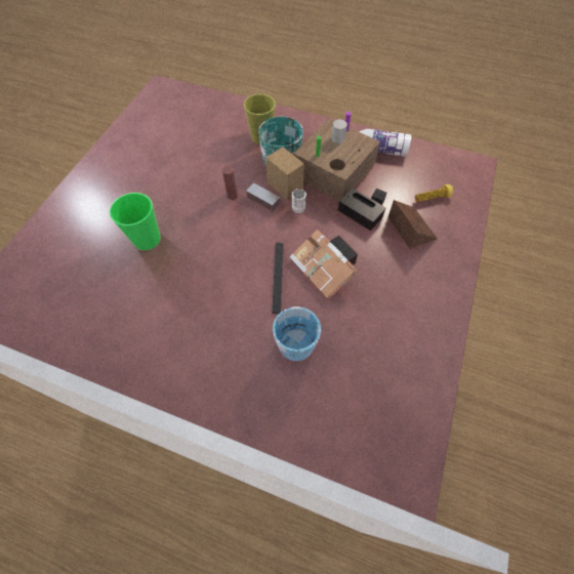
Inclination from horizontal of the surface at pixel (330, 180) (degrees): 90 deg
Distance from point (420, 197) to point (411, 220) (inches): 4.4 inches
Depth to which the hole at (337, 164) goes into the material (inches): 1.2 inches
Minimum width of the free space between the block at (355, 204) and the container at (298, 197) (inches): 3.2 inches
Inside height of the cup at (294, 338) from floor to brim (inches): 3.2 inches
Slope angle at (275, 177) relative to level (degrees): 90 deg
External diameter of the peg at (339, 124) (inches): 1.3 inches
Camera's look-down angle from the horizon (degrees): 61 deg
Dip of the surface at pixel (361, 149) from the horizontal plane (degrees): 0 deg
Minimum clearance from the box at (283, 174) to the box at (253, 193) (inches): 0.8 inches
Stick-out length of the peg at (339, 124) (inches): 1.7 inches
